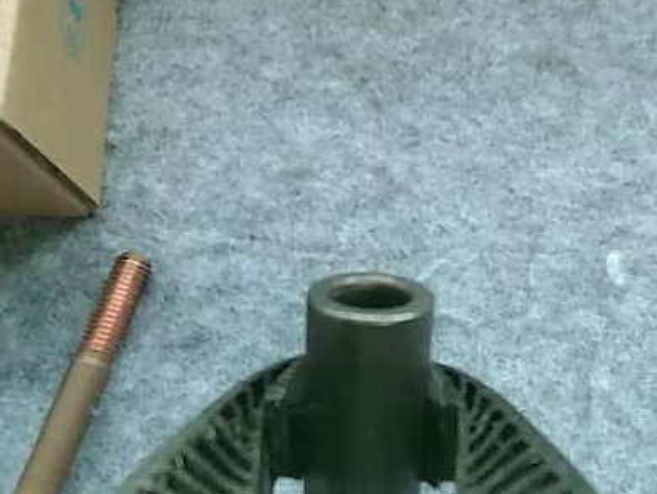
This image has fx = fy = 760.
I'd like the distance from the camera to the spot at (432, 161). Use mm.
about 212 mm

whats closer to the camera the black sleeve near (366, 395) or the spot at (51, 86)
the black sleeve near (366, 395)

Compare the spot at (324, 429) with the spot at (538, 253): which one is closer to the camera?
the spot at (324, 429)

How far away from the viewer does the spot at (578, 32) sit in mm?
about 219 mm

